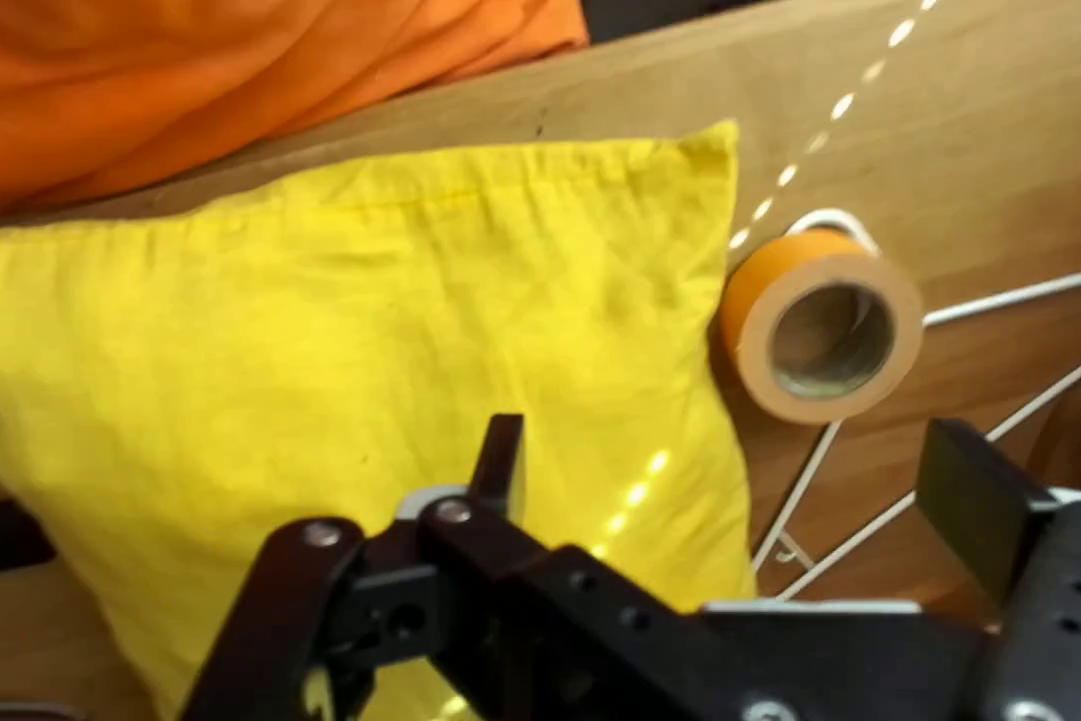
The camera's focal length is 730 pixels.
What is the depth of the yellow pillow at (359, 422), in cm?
38.3
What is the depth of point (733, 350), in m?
0.458
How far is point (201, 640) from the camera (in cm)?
43.6
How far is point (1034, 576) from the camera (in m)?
0.094
